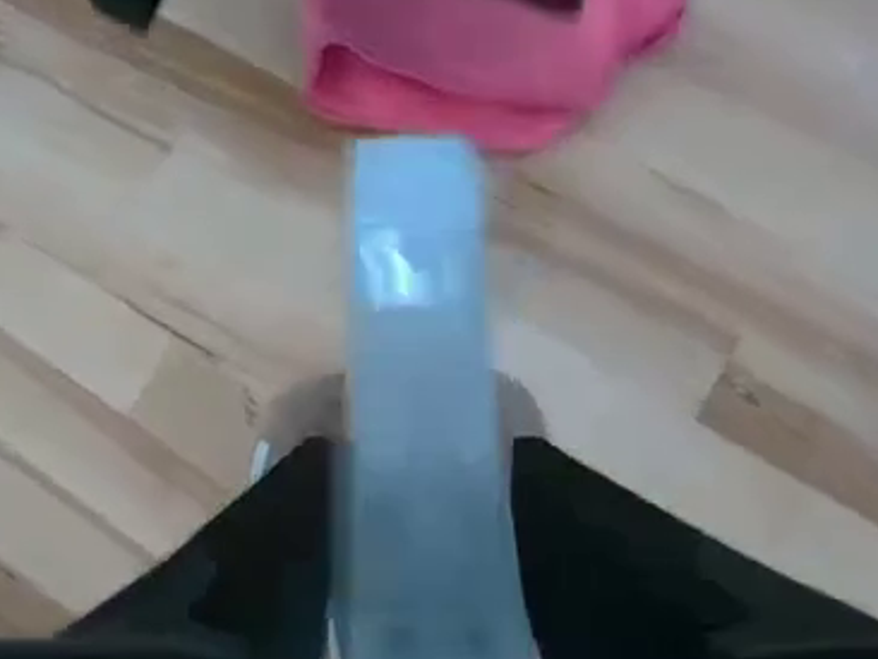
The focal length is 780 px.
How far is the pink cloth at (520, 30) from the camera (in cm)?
35.4
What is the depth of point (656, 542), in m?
0.073
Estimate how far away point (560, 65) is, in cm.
34.4
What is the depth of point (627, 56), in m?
0.353
